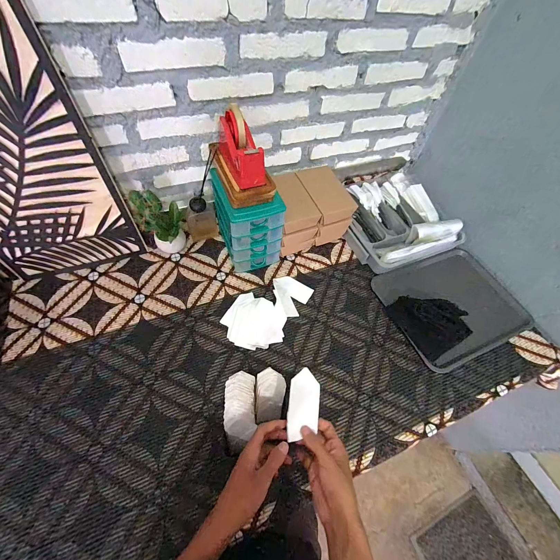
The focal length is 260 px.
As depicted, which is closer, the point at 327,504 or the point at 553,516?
the point at 327,504

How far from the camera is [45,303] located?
67.0 cm

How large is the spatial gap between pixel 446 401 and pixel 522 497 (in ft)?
3.858

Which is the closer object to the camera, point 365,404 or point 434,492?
point 365,404

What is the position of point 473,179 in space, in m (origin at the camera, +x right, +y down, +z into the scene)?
(0.628, -0.326, 0.858)

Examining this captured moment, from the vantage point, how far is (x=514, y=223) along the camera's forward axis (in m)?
0.774

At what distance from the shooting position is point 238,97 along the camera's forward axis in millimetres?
599

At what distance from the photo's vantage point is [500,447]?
42.16 inches

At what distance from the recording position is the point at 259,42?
0.535 m

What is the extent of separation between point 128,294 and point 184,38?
57.0cm

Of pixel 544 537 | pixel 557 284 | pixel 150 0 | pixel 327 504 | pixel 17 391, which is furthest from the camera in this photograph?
pixel 544 537

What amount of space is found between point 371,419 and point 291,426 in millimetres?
235

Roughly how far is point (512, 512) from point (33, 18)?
6.898ft

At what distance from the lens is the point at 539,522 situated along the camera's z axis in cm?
113.0

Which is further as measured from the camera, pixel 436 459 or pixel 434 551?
pixel 436 459

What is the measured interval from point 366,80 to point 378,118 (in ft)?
0.438

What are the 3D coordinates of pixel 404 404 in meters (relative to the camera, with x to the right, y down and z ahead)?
(0.275, 0.276, 0.585)

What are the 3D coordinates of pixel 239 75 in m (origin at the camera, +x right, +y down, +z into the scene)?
(-0.087, -0.440, 0.569)

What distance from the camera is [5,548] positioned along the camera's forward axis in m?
0.430

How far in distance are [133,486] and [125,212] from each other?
0.589m

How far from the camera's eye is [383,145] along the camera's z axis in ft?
2.952

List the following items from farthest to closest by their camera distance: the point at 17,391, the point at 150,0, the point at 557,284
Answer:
the point at 557,284 > the point at 17,391 > the point at 150,0

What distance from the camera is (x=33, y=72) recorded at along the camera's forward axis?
16.88 inches
